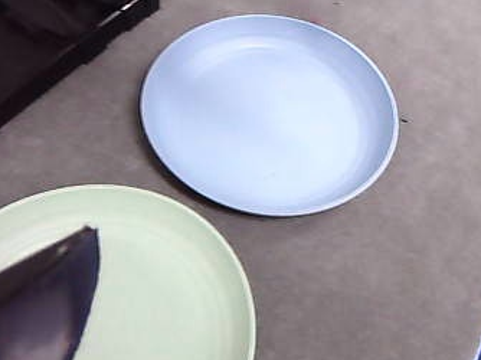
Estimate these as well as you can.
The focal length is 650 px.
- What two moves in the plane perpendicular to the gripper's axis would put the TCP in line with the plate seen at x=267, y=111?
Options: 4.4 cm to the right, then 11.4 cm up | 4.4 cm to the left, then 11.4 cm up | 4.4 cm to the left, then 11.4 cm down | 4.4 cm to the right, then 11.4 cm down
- 4.4 cm to the left, then 11.4 cm down
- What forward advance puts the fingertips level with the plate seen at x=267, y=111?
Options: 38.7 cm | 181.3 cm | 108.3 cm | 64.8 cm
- 38.7 cm
